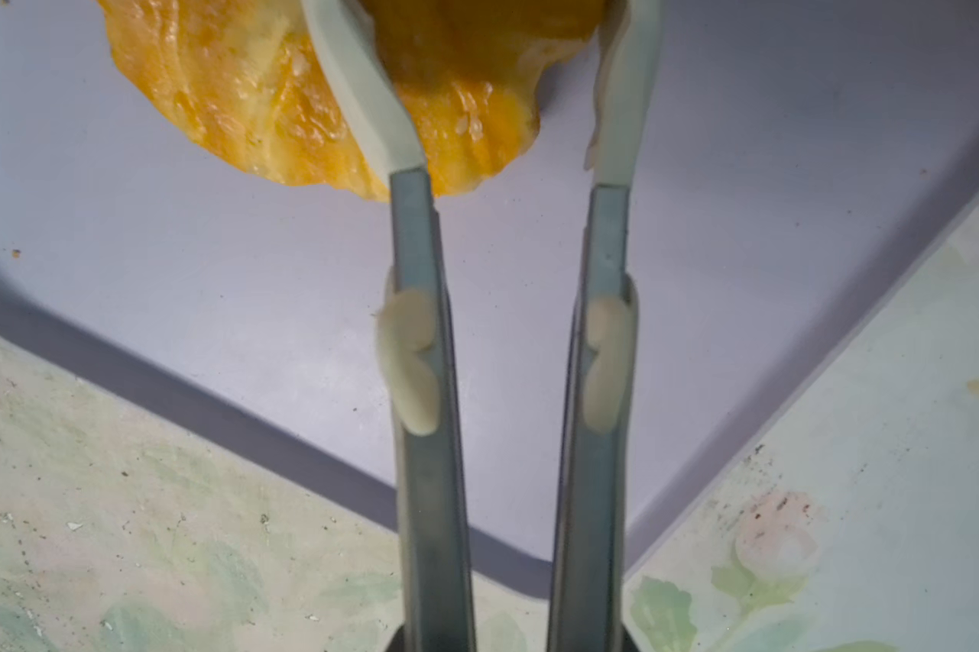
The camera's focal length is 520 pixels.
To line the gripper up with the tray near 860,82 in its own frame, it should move 0.098 meters to the right and 0.086 meters up.
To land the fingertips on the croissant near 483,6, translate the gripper 0.002 meters to the left, 0.100 meters up and 0.064 meters forward.
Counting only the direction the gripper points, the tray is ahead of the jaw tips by 0.093 meters.
